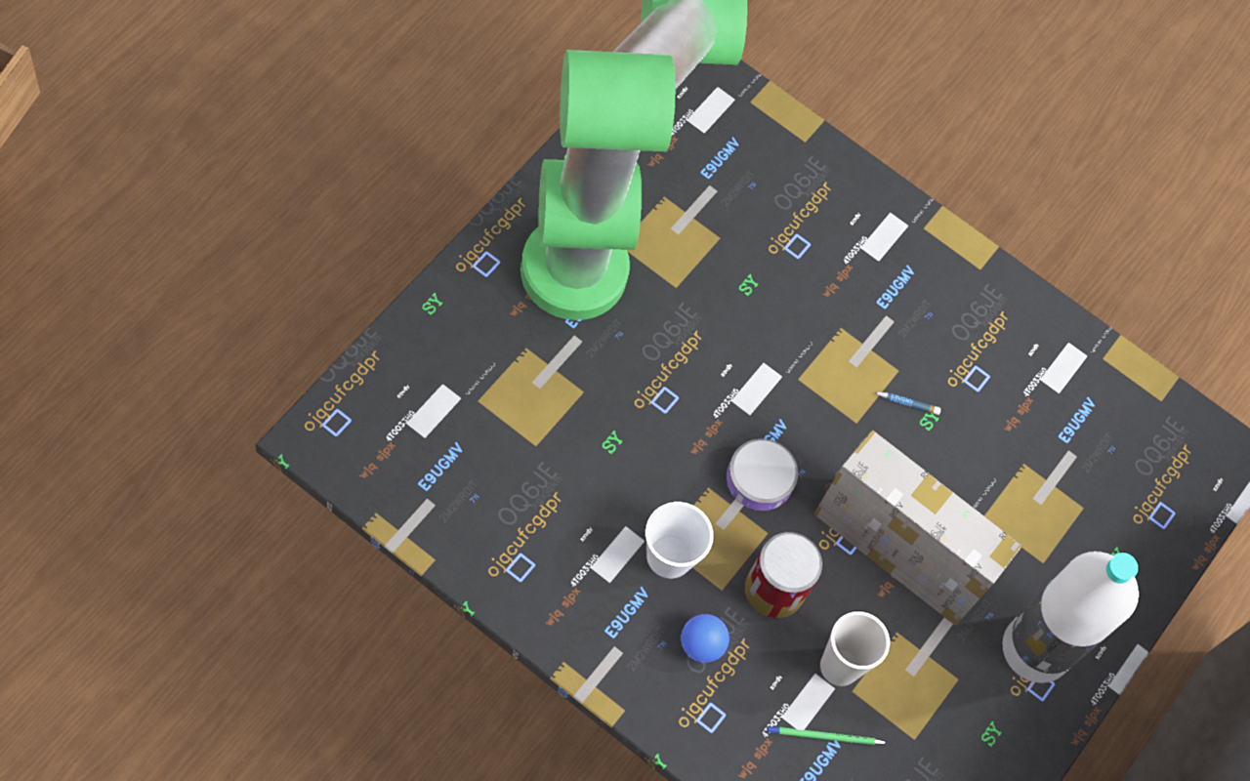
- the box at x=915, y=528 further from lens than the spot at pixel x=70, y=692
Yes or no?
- no
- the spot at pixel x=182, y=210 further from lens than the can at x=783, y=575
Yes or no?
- yes
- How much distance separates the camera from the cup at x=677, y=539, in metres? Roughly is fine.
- roughly 2.6 m
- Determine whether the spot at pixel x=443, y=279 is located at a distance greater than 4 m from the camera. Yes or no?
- no
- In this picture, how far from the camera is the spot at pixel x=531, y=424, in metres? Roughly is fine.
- roughly 2.6 m
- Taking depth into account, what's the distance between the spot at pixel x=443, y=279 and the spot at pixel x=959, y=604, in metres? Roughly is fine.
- roughly 0.8 m
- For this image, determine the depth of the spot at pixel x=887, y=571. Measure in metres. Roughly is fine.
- roughly 2.6 m
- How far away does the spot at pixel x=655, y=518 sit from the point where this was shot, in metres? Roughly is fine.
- roughly 2.5 m
